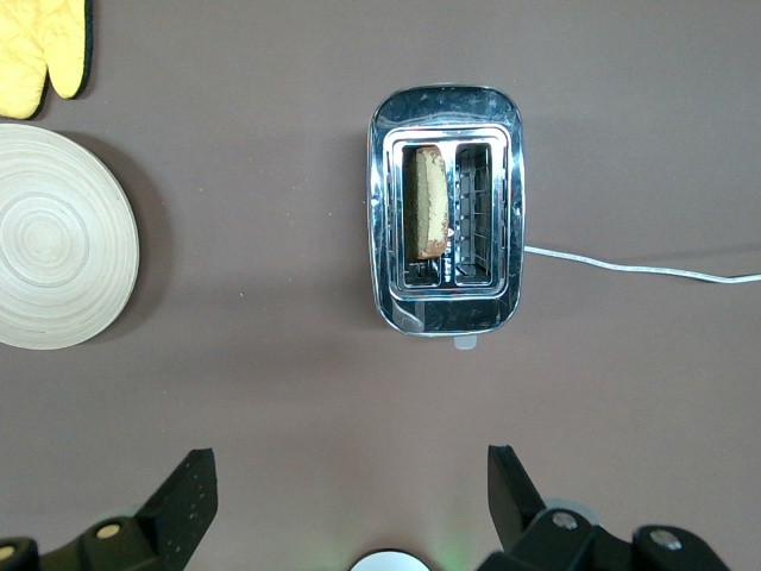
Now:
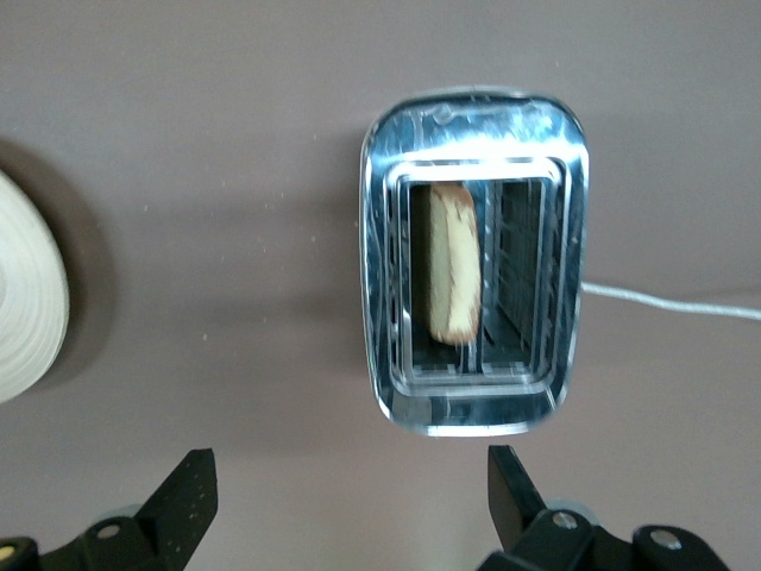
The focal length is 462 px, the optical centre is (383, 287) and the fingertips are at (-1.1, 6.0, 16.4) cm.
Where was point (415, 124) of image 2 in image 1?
[404, 105]
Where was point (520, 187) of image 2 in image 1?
[481, 157]
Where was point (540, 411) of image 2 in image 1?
[500, 317]
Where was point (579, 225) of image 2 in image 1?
[519, 174]
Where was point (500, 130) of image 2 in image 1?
[461, 109]
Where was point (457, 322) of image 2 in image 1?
[434, 234]
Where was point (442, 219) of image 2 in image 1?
[423, 165]
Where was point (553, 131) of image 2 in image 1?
[497, 110]
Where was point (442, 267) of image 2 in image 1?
[423, 199]
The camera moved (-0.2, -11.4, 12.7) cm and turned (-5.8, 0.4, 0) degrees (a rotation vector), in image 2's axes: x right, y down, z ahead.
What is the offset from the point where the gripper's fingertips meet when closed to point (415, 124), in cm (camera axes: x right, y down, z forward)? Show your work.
Same point in image 1: (404, 105)
Lens distortion: small
Without the rotation = (404, 105) rotated by (5.8, -0.4, 0) degrees = (402, 49)
Parallax in y = 49 - 124 = -75 px
Pixels from centre = 49 - 287 = -238 px
Depth = (focal length * move down - pixels from centre * move ahead) / parallax = (462 * (-11.4) - (-238) * 12.7) / (-75) = (-5266.8 - (-3022.6)) / (-75) = -2244.2 / (-75) = 29.9 cm
Right of the camera = (x - centre x) * depth / focal length = (415 - 383) * 29.9 / 462 = 2.1 cm
Down from the camera = (y - centre y) * depth / focal length = (124 - 287) * 29.9 / 462 = -10.5 cm
From the fingertips = (right, down, depth) - fingertips = (2.1, -10.5, 29.9) - (-1.1, 6.0, 16.4) = (3.2, -16.5, 13.5) cm
Between the fingers? no
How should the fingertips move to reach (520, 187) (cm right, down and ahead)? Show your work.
Same point in image 1: (481, 157)
Lens distortion: small
Without the rotation = (481, 157) rotated by (5.8, -0.4, 0) degrees = (481, 105)
Parallax in y = 105 - 187 = -82 px
Pixels from centre = 105 - 287 = -182 px
Depth = (focal length * move down - pixels from centre * move ahead) / parallax = (462 * (-11.4) - (-182) * 12.7) / (-82) = (-5266.8 - (-2311.4)) / (-82) = -2955.4 / (-82) = 36.0 cm
Right of the camera = (x - centre x) * depth / focal length = (520 - 383) * 36.0 / 462 = 10.7 cm
Down from the camera = (y - centre y) * depth / focal length = (187 - 287) * 36.0 / 462 = -7.8 cm
From the fingertips = (right, down, depth) - fingertips = (10.7, -7.8, 36.0) - (-1.1, 6.0, 16.4) = (11.8, -13.8, 19.6) cm
Between the fingers? no
